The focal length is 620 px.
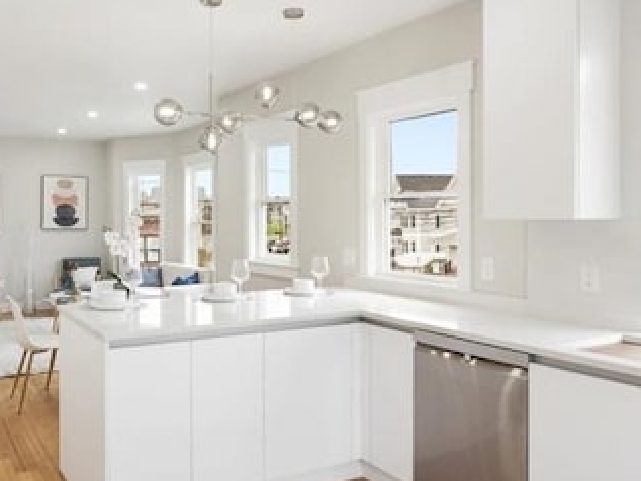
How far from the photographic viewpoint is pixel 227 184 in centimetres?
595

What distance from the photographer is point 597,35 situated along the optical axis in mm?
2871

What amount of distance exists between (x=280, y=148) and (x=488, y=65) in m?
2.53

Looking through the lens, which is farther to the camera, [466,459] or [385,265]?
[385,265]

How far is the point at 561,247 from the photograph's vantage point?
10.6 feet

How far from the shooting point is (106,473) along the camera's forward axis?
8.66 feet

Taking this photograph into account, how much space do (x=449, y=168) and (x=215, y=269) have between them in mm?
2902

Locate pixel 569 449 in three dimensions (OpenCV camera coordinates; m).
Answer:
(0.91, 0.78, 2.51)

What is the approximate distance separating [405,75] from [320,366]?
196 centimetres

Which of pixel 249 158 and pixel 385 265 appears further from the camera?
pixel 249 158

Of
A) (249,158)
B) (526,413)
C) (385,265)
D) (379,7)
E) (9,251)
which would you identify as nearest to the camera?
(526,413)

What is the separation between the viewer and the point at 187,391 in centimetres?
283

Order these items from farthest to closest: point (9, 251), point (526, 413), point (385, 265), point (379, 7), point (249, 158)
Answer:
point (9, 251) → point (249, 158) → point (385, 265) → point (379, 7) → point (526, 413)

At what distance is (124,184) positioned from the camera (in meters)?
9.32

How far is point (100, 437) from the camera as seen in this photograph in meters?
2.68

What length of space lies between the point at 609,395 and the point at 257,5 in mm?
2629

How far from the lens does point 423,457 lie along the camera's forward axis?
311cm

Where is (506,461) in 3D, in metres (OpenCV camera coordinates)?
(0.75, 0.91, 2.74)

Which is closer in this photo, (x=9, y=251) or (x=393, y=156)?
(x=393, y=156)

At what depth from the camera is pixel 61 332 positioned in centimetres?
331

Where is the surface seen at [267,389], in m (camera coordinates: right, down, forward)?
(-0.27, 0.73, 3.10)

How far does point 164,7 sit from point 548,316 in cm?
268

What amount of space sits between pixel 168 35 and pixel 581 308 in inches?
117
